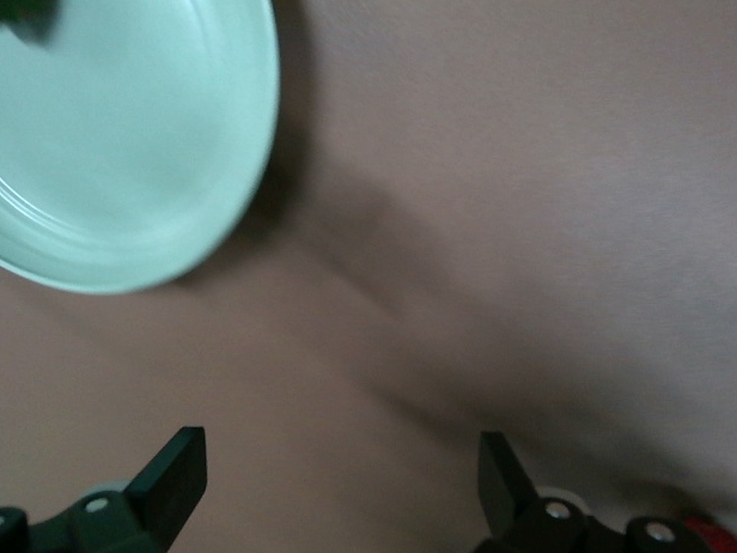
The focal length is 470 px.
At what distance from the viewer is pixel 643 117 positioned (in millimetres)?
183

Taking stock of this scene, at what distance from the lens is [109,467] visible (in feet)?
0.97

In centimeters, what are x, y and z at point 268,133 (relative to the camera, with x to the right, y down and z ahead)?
(-3.8, -5.5, 17.7)

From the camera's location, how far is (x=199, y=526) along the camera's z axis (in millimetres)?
302

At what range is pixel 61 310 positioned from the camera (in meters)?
0.26

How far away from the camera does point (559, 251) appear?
0.675 feet

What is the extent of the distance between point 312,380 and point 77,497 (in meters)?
0.20

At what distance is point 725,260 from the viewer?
7.72 inches

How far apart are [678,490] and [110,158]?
33.0 cm

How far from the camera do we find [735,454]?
0.742ft

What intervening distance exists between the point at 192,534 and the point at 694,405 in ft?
1.01

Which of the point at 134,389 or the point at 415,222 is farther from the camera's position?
the point at 134,389

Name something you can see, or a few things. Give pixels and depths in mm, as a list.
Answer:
- plate (129, 145): 214 mm

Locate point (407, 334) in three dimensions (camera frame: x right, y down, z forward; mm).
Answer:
(19, 29, 231)

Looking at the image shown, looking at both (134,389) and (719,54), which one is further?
(134,389)

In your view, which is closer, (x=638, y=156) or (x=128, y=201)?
(x=638, y=156)

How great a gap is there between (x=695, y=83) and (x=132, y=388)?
31.4 cm

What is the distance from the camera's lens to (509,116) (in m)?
0.19
